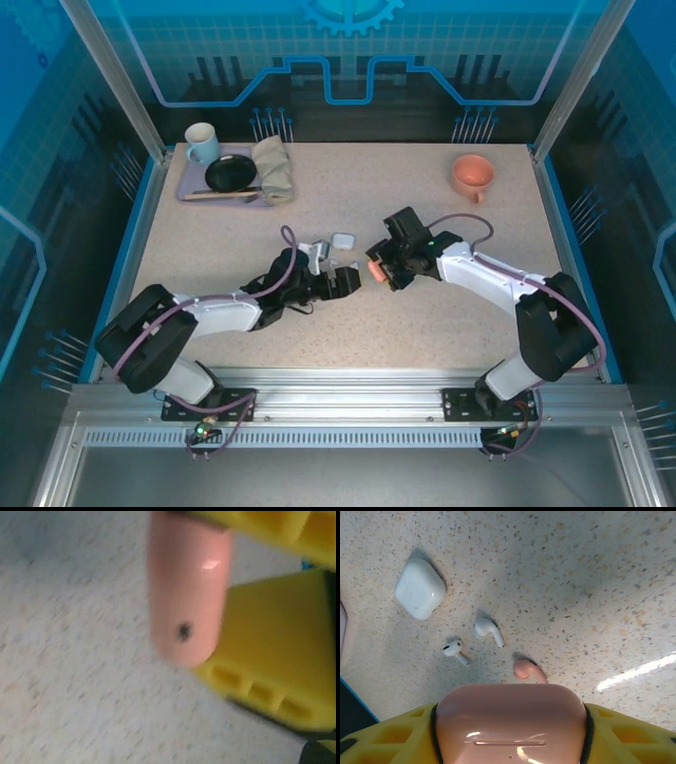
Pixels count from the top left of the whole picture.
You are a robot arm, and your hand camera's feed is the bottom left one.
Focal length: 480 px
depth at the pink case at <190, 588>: 5 inches
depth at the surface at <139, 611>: 11 inches
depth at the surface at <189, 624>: 5 inches
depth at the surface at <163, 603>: 5 inches
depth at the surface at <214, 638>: 6 inches
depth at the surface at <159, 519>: 5 inches
